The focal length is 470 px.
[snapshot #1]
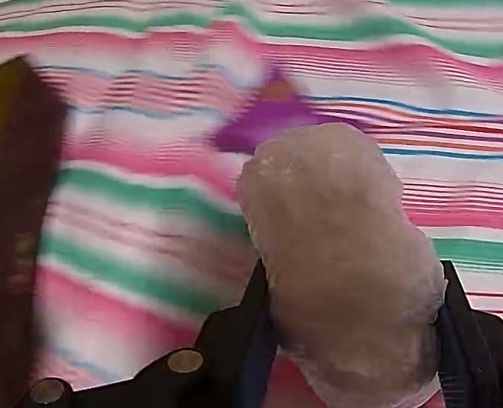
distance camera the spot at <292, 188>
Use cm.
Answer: 10.5
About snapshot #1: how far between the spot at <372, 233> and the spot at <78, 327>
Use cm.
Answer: 19.1
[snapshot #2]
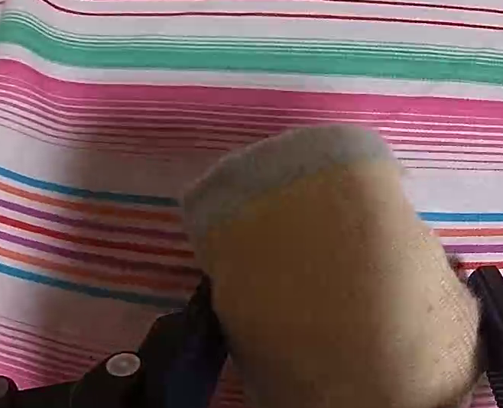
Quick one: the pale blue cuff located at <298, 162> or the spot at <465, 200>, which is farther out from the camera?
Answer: spot at <465, 200>
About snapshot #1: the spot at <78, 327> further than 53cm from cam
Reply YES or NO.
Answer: NO
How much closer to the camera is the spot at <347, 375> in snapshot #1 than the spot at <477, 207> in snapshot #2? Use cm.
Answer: 3.5
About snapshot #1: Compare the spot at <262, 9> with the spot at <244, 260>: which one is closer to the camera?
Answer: spot at <244, 260>
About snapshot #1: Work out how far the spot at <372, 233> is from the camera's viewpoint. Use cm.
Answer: 9.3
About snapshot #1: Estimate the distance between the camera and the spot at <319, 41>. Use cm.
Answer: 27.6
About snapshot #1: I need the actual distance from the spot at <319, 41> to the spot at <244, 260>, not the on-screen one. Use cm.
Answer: 14.4
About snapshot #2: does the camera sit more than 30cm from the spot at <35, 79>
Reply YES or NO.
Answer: NO
